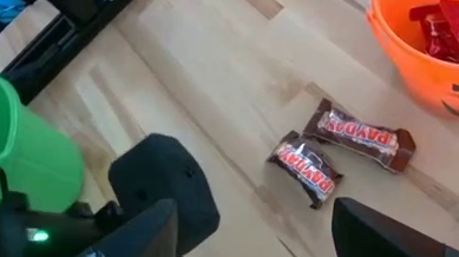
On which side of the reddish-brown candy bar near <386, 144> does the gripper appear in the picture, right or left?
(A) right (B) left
B
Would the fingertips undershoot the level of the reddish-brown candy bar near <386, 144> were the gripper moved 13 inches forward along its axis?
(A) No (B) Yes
A
